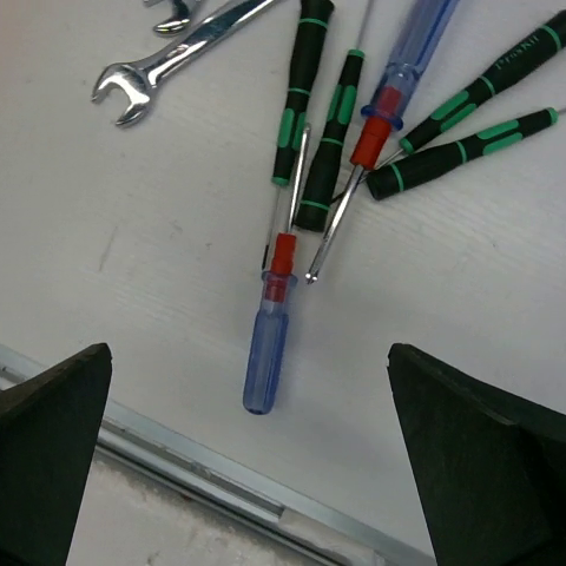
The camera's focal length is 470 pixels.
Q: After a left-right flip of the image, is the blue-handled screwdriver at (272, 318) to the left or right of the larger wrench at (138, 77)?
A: left
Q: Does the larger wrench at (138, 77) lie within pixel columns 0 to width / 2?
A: yes
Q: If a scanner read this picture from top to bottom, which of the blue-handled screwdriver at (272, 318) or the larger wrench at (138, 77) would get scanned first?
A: the larger wrench
